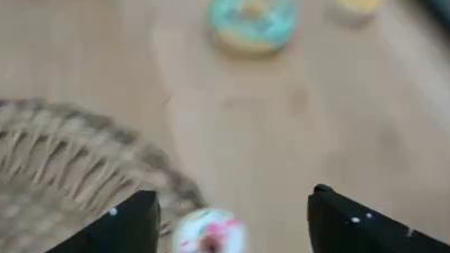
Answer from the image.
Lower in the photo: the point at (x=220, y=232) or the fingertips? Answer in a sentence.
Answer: The point at (x=220, y=232) is lower in the photo.
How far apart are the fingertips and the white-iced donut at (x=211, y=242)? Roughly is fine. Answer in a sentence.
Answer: Measured at the fingertips, my distance to the white-iced donut at (x=211, y=242) is 0.11 meters.
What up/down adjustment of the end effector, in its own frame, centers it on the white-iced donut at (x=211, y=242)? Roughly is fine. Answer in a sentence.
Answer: The gripper's vertical error to the white-iced donut at (x=211, y=242), expressed in its own frame, is 0.08 meters down.
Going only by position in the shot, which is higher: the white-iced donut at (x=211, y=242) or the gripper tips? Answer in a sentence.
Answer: In the shot, the gripper tips appear higher than the white-iced donut at (x=211, y=242).
